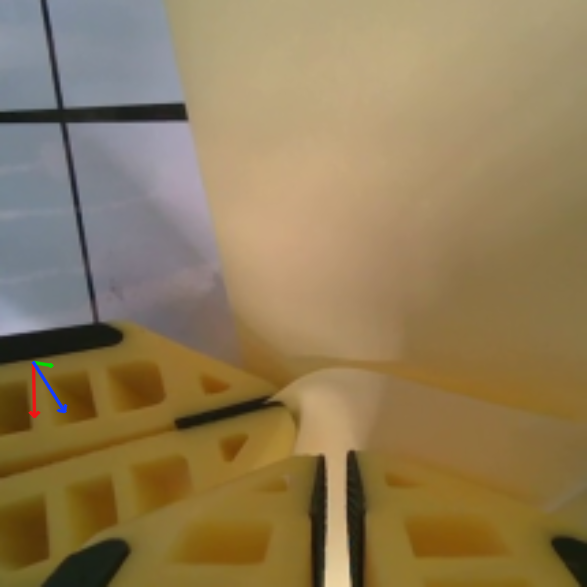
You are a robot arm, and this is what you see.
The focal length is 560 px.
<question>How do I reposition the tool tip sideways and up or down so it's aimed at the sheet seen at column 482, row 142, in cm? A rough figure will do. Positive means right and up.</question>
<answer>[2, 5]</answer>
